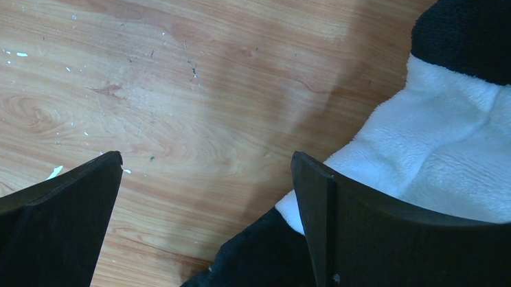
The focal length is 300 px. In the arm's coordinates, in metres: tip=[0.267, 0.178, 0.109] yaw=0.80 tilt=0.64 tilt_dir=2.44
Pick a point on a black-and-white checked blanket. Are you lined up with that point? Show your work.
Black-and-white checked blanket: at (451, 130)
Going straight down, the gripper lands at: (216, 119)
Gap right in the picture ≈ 0.120 m
Gap up in the picture ≈ 0.016 m (measured parallel to the ground, though from here the point appears below the landing spot)
Picture right, in the arm's axes = (cos(yaw), sin(yaw)) = (cos(0.80), sin(0.80)) = (0.697, 0.717)
Picture up, in the arm's axes = (-sin(yaw), cos(yaw)) = (-0.717, 0.697)
Move = gap right × picture right + gap up × picture up = 0.120 × (0.697, 0.717) + 0.016 × (-0.717, 0.697) = (0.072, 0.097) m
New position = tip + move = (0.267, 0.178) + (0.072, 0.097) = (0.339, 0.275) m
Length of the move = √(0.072² + 0.097²) = 0.121 m
Lined up (within 0.02 m)? 0.121 ≥ 0.02, so no
